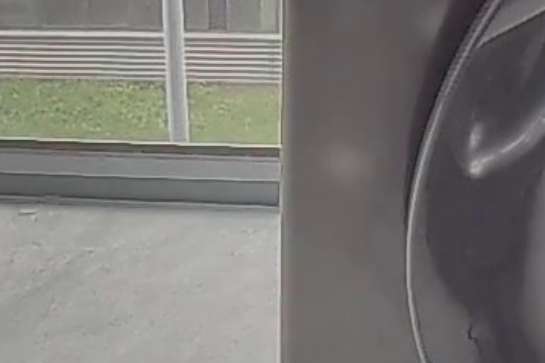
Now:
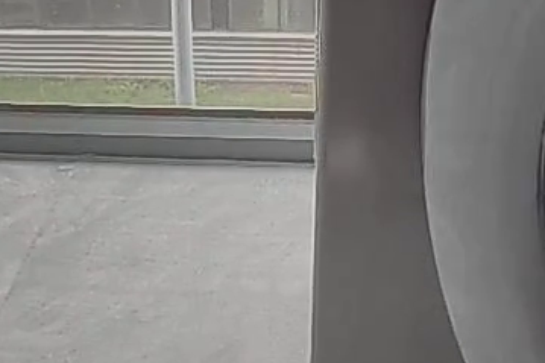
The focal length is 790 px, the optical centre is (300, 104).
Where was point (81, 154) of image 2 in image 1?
[47, 194]
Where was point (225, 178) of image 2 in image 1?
[201, 226]
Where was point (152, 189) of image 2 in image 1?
[123, 236]
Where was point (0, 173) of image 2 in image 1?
out of view
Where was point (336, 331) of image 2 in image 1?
out of view
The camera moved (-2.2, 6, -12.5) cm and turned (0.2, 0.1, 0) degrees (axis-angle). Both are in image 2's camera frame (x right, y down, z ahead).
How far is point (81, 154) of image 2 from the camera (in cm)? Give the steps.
Match in image 1: (47, 194)
Lens distortion: too large to triangulate
Estimated depth ≈ 131.5 cm
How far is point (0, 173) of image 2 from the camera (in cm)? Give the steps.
Match in image 1: out of view, so can't triangulate
Estimated depth ≈ 126.8 cm
